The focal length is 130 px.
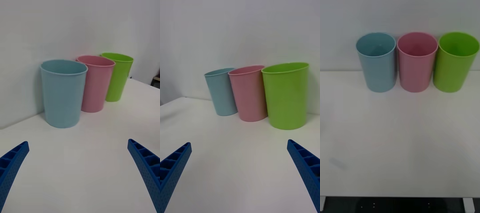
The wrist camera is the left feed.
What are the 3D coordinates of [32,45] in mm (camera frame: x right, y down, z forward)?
(-156, -206, 433)

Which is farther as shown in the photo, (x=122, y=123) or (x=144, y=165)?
(x=122, y=123)

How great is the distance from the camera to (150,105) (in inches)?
28.40

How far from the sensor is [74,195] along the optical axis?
0.32m

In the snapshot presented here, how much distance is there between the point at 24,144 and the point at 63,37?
1.542 ft

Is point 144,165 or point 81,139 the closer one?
point 144,165

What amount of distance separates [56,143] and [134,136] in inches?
11.85

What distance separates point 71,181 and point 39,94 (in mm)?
345

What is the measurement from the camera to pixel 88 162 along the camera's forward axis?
0.40 metres

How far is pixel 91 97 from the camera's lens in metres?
0.57

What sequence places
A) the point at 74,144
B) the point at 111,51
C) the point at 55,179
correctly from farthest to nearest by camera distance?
1. the point at 111,51
2. the point at 74,144
3. the point at 55,179

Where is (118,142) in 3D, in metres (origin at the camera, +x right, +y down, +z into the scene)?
(0.144, 0.129, 0.479)

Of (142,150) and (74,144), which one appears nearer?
(142,150)

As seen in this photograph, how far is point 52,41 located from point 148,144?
1.704ft

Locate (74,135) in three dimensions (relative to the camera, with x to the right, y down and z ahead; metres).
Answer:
(-0.017, 0.107, 0.487)

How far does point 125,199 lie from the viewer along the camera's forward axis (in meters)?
0.32

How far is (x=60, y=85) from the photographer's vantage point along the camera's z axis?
1.339ft

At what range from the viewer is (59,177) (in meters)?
0.35

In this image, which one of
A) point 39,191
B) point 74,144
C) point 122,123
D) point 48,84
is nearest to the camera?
point 39,191

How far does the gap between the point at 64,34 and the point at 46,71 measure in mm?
197

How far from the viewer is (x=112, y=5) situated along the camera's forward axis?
1.922 feet

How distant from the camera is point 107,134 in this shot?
505mm

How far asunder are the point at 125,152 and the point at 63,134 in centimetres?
22.7
